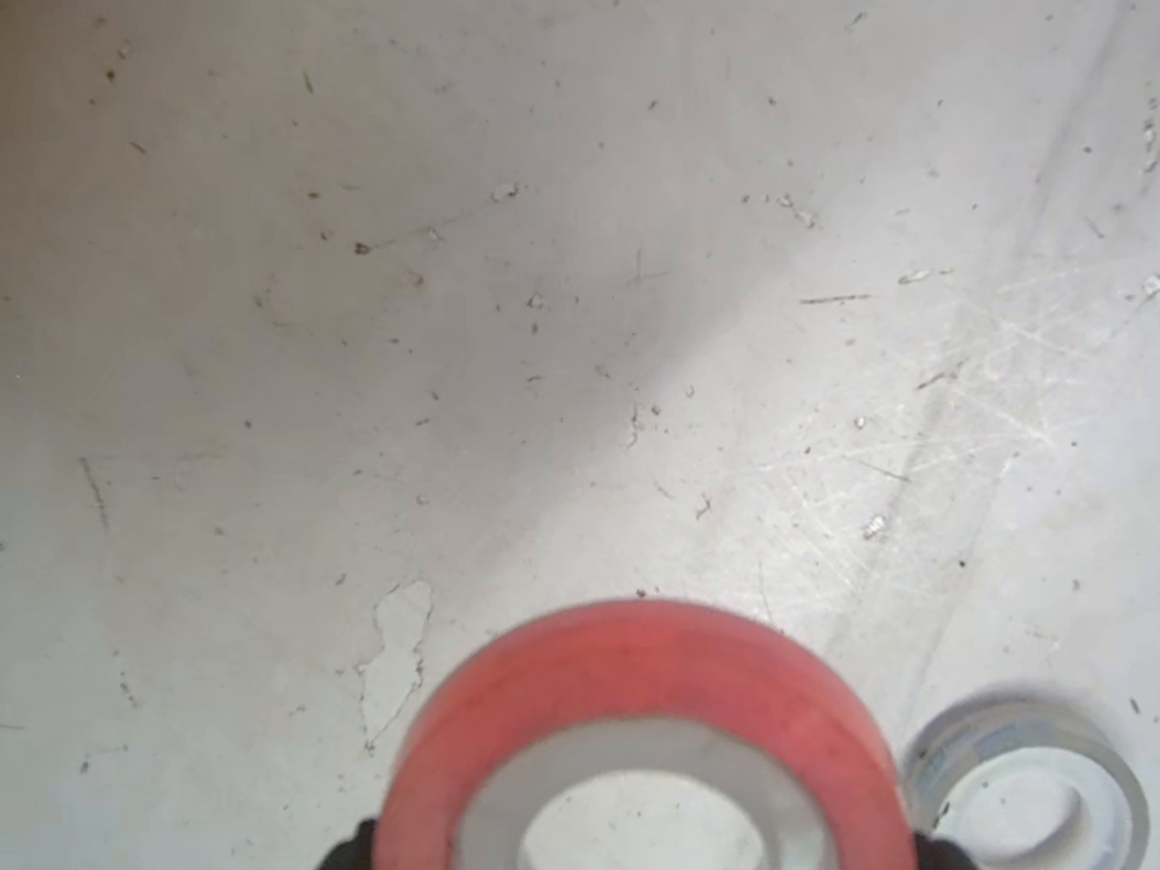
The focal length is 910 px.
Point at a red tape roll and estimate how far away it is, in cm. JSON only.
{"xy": [642, 657], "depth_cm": 7.9}
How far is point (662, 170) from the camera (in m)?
0.159
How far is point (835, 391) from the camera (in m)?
0.168
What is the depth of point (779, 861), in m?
0.089
